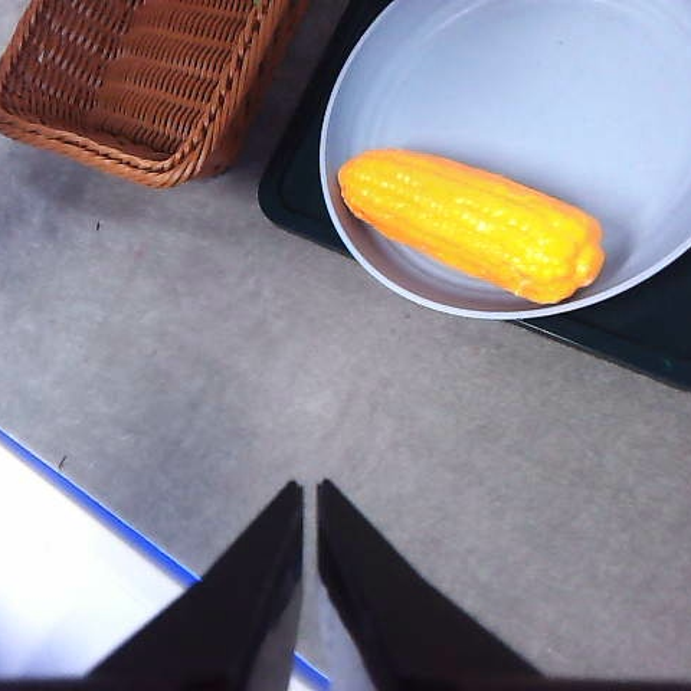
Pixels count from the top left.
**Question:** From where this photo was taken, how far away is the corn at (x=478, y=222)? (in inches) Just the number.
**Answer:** 11.1

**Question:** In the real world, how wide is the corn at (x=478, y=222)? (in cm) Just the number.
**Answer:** 4.5

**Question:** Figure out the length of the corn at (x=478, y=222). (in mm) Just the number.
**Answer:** 131

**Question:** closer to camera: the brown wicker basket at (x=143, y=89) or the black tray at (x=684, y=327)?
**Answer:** black tray

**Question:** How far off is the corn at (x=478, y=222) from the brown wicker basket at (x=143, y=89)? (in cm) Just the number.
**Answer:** 27.4

